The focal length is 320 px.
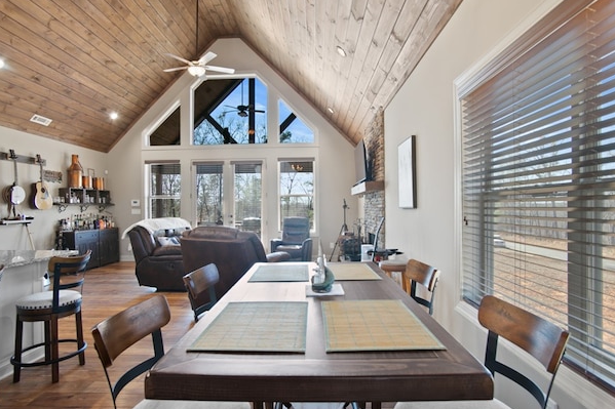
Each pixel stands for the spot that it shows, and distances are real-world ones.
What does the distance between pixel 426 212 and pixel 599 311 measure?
64.5 inches

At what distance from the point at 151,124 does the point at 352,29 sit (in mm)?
5903

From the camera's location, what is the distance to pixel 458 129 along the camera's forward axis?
6.88ft

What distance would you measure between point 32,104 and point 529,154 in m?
6.74

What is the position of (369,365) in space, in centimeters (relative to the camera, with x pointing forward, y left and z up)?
(82, -16, -42)

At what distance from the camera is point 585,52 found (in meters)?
1.14

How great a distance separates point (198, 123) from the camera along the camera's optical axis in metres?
7.47

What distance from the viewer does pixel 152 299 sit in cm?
133

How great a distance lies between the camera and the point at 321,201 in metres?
7.12

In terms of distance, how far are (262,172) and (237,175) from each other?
59cm

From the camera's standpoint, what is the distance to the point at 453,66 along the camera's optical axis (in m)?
2.15

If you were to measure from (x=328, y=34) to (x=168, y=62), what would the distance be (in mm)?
4380

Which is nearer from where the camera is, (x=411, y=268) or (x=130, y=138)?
(x=411, y=268)

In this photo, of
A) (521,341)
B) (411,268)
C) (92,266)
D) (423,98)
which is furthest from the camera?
(92,266)

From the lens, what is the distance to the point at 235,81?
741 centimetres

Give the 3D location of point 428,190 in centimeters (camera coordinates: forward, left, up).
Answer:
(266, -102, 12)

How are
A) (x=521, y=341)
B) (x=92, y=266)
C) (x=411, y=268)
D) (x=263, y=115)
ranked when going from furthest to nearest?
(x=263, y=115) > (x=92, y=266) > (x=411, y=268) > (x=521, y=341)

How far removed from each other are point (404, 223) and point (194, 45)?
6.05 metres

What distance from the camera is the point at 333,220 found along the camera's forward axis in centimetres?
711

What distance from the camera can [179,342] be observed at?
3.22 ft

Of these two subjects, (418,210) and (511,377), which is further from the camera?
(418,210)

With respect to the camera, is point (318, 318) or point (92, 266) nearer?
point (318, 318)

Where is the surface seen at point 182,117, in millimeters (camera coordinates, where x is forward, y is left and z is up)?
(7355, 2922, 2037)
